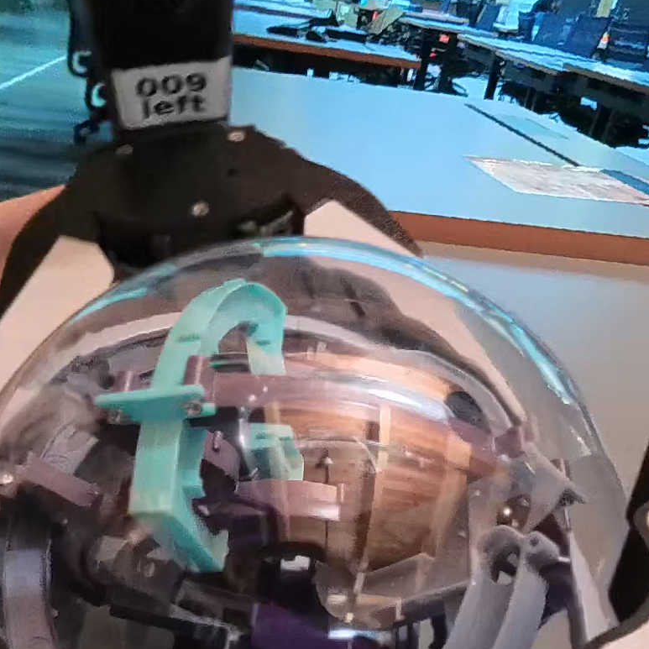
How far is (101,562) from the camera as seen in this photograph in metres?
0.120

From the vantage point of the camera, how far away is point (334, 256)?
6.26 inches

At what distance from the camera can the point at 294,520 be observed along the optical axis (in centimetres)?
11.9

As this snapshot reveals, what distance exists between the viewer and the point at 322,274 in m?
0.152

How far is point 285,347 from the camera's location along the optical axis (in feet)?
0.454

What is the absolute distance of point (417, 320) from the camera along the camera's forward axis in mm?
145
